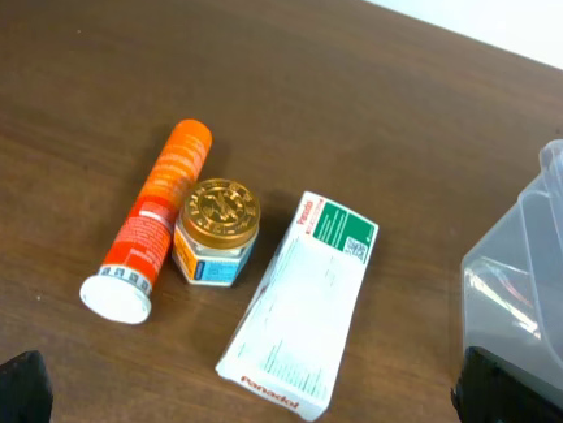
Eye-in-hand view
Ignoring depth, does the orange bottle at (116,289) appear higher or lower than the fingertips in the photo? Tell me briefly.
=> The orange bottle at (116,289) is higher in the photo.
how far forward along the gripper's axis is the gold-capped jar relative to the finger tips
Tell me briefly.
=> Around 0.111 meters forward.
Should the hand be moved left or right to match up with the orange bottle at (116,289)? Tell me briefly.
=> Left, I think.
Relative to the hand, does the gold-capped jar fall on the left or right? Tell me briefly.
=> I'm going with left.
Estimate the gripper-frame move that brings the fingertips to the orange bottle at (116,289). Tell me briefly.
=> Move 0.066 meters left, 0.042 meters down and 0.092 meters forward.
